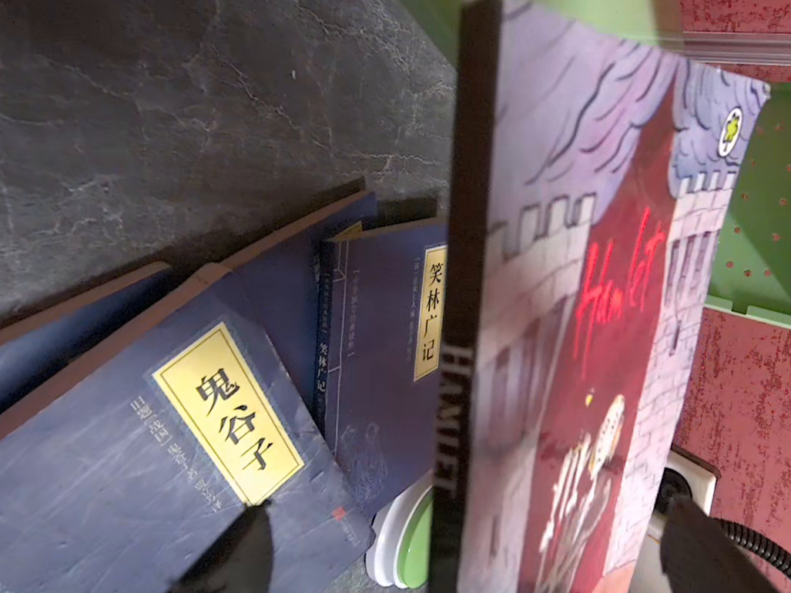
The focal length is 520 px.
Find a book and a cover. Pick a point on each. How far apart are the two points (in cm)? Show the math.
Book: at (384, 266), depth ≈ 31.4 cm
Cover: at (30, 558), depth ≈ 17.6 cm
Offset in the image plane ≈ 12.9 cm
Depth offset = 31.4 − 17.6 = 13.8 cm
Distance = √(offset in the image plane² + depth offset²) = √(12.9² + 13.8²) = 18.9 cm
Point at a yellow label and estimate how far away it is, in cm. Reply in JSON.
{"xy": [209, 385], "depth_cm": 21.3}
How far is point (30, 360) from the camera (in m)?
0.174
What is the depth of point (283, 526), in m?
0.258
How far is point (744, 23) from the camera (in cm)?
76.7
